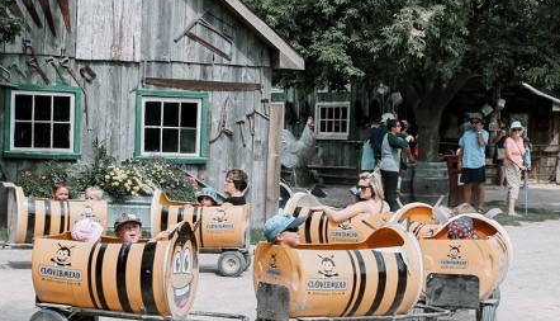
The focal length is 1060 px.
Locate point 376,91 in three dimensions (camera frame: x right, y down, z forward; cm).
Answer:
(311, -220, 3430)

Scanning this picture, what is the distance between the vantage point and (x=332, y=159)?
35987 millimetres

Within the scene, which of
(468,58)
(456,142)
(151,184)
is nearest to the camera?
(151,184)

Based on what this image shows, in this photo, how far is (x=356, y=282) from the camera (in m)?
8.07

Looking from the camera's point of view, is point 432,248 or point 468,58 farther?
point 468,58

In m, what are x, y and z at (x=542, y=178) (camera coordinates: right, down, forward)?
(9.52, 0.64, 39.18)

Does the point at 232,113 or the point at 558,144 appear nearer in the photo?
the point at 232,113

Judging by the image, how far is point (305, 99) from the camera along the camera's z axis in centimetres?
3667

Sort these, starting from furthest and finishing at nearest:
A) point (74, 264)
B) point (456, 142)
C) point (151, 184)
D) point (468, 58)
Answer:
1. point (456, 142)
2. point (468, 58)
3. point (151, 184)
4. point (74, 264)

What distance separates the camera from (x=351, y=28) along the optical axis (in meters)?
22.5

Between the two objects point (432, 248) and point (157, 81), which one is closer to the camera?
point (432, 248)

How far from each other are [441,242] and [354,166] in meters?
25.8

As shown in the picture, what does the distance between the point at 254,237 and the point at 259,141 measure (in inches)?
97.3

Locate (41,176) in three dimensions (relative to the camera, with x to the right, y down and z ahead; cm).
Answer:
(-392, 27, 1710)

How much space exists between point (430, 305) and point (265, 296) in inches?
68.6

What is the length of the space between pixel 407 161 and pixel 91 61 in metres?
8.62

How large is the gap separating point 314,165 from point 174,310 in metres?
28.1

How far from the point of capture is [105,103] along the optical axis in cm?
1804

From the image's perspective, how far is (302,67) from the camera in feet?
62.0

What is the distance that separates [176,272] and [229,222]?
472cm

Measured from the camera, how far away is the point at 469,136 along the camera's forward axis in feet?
67.3

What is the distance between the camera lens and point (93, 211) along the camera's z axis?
12.9 meters

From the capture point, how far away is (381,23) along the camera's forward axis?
22155 mm
